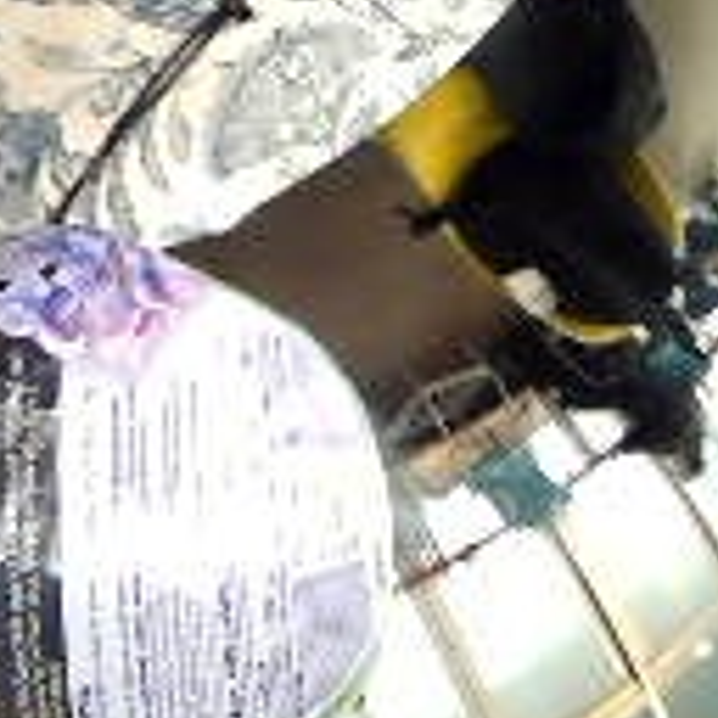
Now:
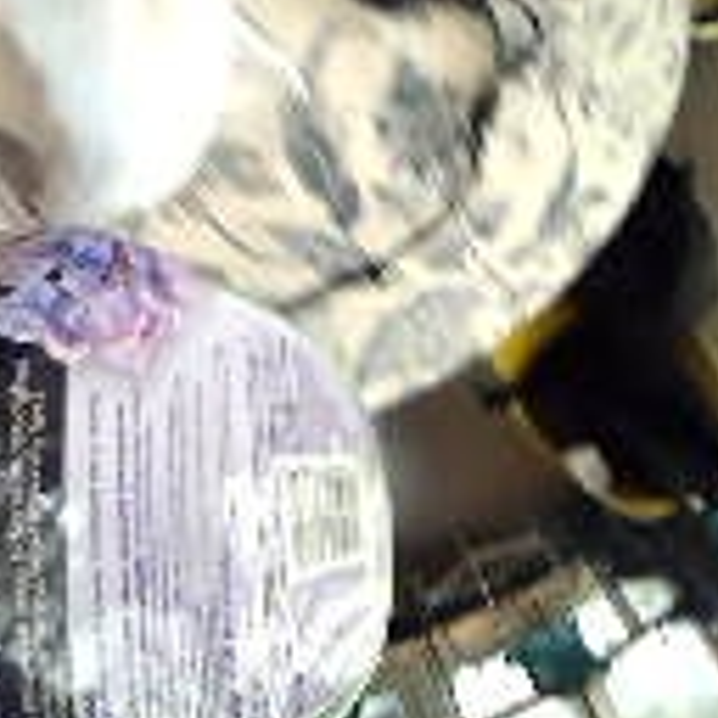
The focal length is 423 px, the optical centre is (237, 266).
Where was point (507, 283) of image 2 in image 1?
[402, 20]
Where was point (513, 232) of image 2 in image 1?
out of view
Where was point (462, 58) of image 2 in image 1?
out of view
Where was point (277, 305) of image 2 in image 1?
[73, 65]
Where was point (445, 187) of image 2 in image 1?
out of view
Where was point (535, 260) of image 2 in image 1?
out of view
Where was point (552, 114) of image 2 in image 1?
out of view
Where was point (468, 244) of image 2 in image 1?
out of view
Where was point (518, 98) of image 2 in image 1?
out of view
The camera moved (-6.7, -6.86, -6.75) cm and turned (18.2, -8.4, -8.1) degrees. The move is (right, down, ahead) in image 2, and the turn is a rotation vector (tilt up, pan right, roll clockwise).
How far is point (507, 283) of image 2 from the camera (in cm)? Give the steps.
Same point in image 1: (402, 20)
Lens distortion: too large to triangulate
Depth: about 30.3 cm
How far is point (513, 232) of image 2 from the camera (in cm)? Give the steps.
Same point in image 1: out of view, so can't triangulate
Depth: about 28.4 cm
